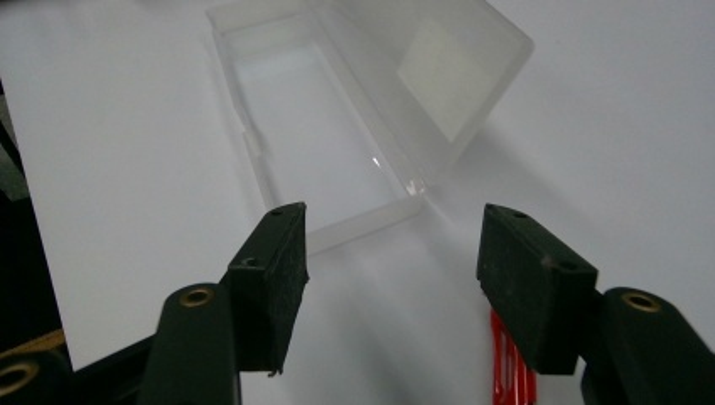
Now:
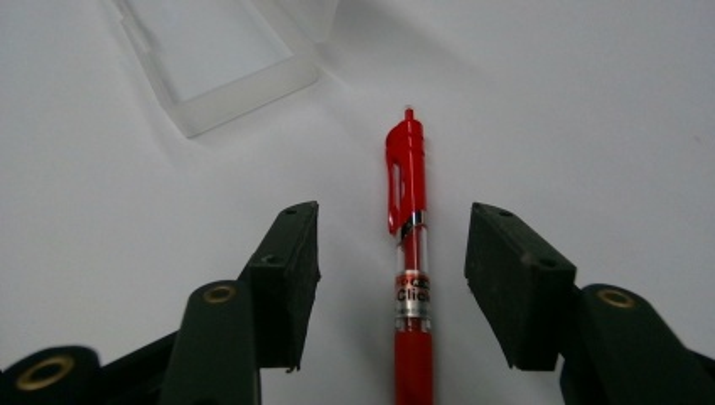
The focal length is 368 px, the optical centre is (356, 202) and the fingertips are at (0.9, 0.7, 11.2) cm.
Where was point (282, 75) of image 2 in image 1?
[390, 211]
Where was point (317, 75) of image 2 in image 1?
[422, 207]
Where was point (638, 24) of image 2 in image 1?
out of view
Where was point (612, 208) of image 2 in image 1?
out of view
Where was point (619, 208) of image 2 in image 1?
out of view
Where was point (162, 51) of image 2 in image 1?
[272, 158]
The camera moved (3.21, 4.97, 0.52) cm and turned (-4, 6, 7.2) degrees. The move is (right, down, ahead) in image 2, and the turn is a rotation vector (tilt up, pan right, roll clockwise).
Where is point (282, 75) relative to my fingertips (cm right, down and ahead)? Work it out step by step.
Same point in image 1: (390, 211)
Lens distortion: small
With the camera's turn undone = (390, 211) rotated by (4, -6, -7.2) degrees = (351, 183)
Parallax in y = 183 − 75 = 108 px
Pixels from centre = 183 − 202 = -19 px
Depth = (focal length × move down − pixels from centre × move ahead) ÷ parallax = (368 × 4.97 − (-19) × 0.52) ÷ 108 = (1828.96 − (-9.88)) ÷ 108 = 1838.84 ÷ 108 = 17.0 cm
Right of the camera = (x − centre x) × depth ÷ focal length = (282 − 356) × 17.0 ÷ 368 = -3.4 cm
Down from the camera = (y − centre y) × depth ÷ focal length = (75 − 202) × 17.0 ÷ 368 = -5.9 cm
From the fingertips = (right, down, depth) − fingertips = (-3.4, -5.9, 17.0) − (0.9, 0.7, 11.2) = (-4.3, -6.6, 5.8) cm
If I closed now, would that point be between the fingertips? no
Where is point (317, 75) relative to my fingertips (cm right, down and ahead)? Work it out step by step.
Same point in image 1: (422, 207)
Lens distortion: small
With the camera's turn undone = (422, 207) rotated by (4, -6, -7.2) degrees = (382, 176)
Parallax in y = 176 − 75 = 101 px
Pixels from centre = 176 − 202 = -26 px
Depth = (focal length × move down − pixels from centre × move ahead) ÷ parallax = (368 × 4.97 − (-26) × 0.52) ÷ 101 = (1828.96 − (-13.52)) ÷ 101 = 1842.48 ÷ 101 = 18.2 cm
Right of the camera = (x − centre x) × depth ÷ focal length = (317 − 356) × 18.2 ÷ 368 = -1.9 cm
Down from the camera = (y − centre y) × depth ÷ focal length = (75 − 202) × 18.2 ÷ 368 = -6.3 cm
From the fingertips = (right, down, depth) − fingertips = (-1.9, -6.3, 18.2) − (0.9, 0.7, 11.2) = (-2.8, -7.0, 7.0) cm
If I closed now, would that point be between the fingertips? no
